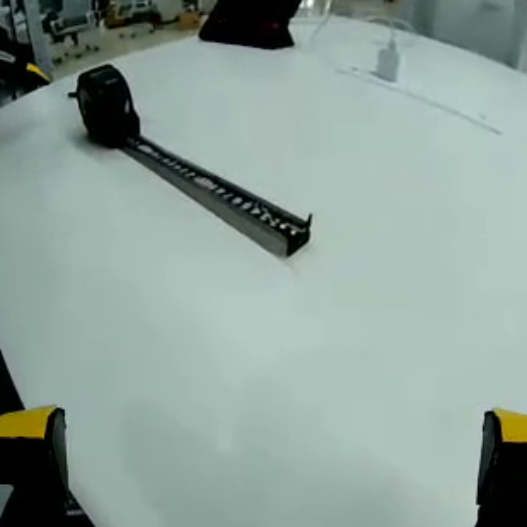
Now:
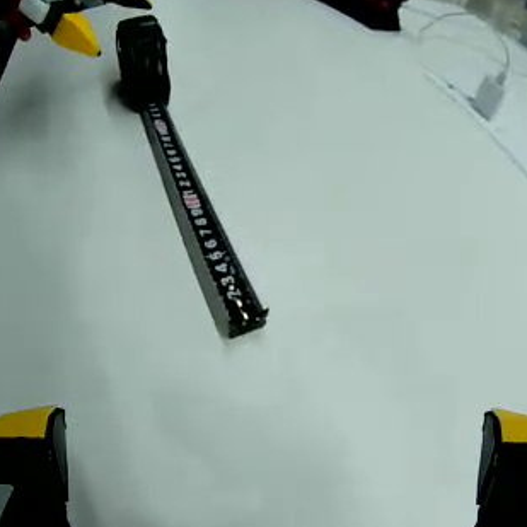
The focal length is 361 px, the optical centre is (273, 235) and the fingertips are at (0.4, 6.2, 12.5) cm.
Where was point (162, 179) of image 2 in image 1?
[170, 182]
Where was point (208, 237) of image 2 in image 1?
[233, 198]
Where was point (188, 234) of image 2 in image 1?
[214, 203]
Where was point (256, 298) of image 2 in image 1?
[296, 219]
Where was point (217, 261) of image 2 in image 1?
[249, 208]
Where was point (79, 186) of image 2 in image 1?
[86, 212]
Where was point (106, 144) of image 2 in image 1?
[99, 174]
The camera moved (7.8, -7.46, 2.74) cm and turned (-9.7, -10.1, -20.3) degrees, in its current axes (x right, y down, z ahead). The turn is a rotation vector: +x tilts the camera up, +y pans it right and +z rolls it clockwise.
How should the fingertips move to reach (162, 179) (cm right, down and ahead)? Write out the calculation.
In image 1: (170, 182)
Lens distortion: small
Corrected for the turn = (170, 182) rotated by (9.7, 10.1, 20.3) degrees = (268, 99)
Parallax in x = 268 − 162 = 106 px
Pixels from centre = 268 − 273 = -5 px
Depth = (focal length × move right − pixels from centre × move ahead) ÷ parallax = (361 × 7.8 − (-5) × 2.74) ÷ 106 = (2815.8 − (-13.7)) ÷ 106 = 2829.5 ÷ 106 = 26.7 cm
Right of the camera ≈ -8.5 cm
Down from the camera ≈ -4.3 cm
From the fingertips = (right, down, depth) − fingertips = (-8.5, -4.3, 26.7) − (0.4, 6.2, 12.5) = (-8.9, -10.5, 14.2) cm
Is that point where the fingertips would close? no
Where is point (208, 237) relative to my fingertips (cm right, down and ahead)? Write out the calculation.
In image 1: (233, 198)
Lens distortion: small
Corrected for the turn = (233, 198) rotated by (9.7, 10.1, 20.3) degrees = (322, 135)
Parallax in x = 322 − 208 = 114 px
Pixels from centre = 322 − 273 = 49 px
Depth = (focal length × move right − pixels from centre × move ahead) ÷ parallax = (361 × 7.8 − 49 × 2.74) ÷ 114 = (2815.8 − 134.26) ÷ 114 = 2681.54 ÷ 114 = 23.5 cm
Right of the camera = (x − centre x) × depth ÷ focal length = (208 − 273) × 23.5 ÷ 361 = -4.2 cm
Down from the camera = (y − centre y) × depth ÷ focal length = (237 − 235) × 23.5 ÷ 361 = 0.1 cm
From the fingertips = (right, down, depth) − fingertips = (-4.2, 0.1, 23.5) − (0.4, 6.2, 12.5) = (-4.6, -6.1, 11.0) cm
Is that point where the fingertips would close? no
